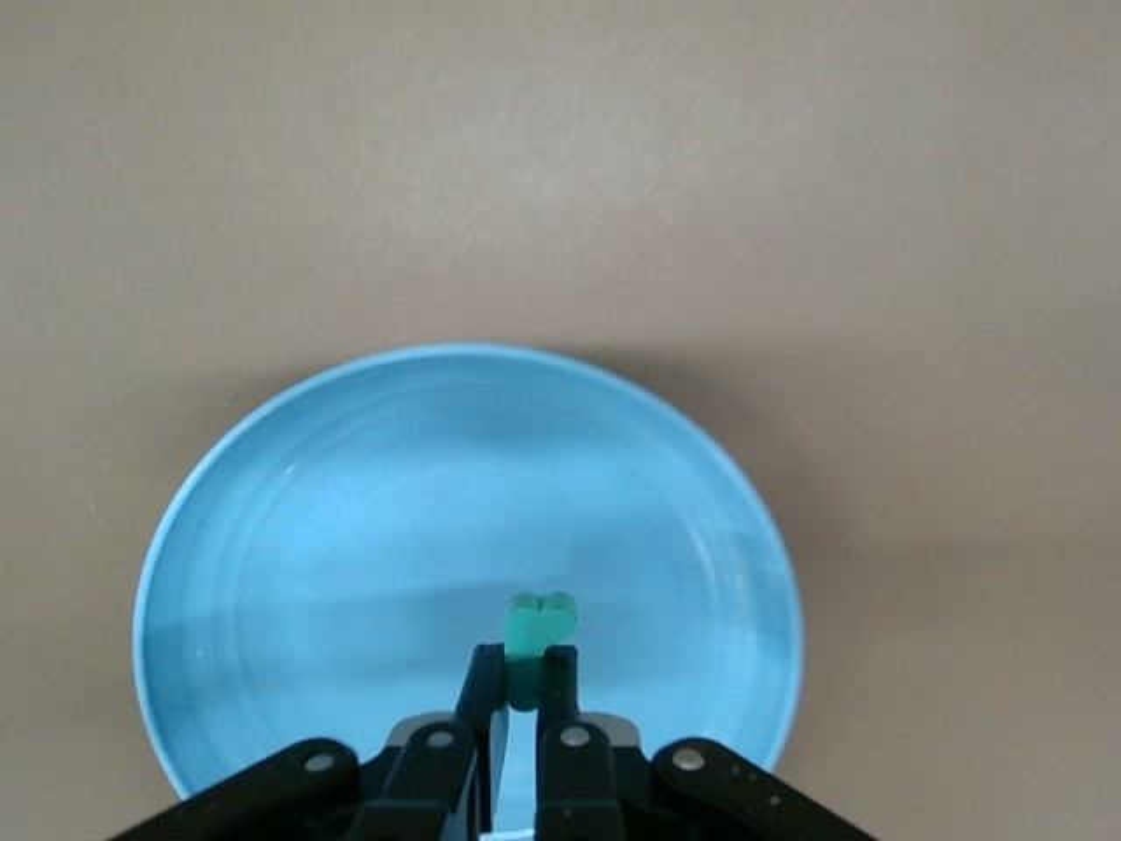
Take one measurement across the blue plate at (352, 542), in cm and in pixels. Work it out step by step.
Real size ≈ 18.3 cm
Edge pixels: (143, 578), (782, 547)
Size in the image = √((782 − 143)² + (578 − 547)²) = 640 px
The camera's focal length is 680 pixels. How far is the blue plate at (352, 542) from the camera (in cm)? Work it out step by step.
Distance = focal length × real size / size in the image = 680 × 18.3 / 640 = 19.4 cm
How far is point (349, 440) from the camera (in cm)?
20.2
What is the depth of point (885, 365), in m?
0.21
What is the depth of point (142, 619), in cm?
19.2
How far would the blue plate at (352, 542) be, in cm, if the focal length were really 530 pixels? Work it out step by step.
Distance = focal length × real size / size in the image = 530 × 18.3 / 640 = 15.2 cm
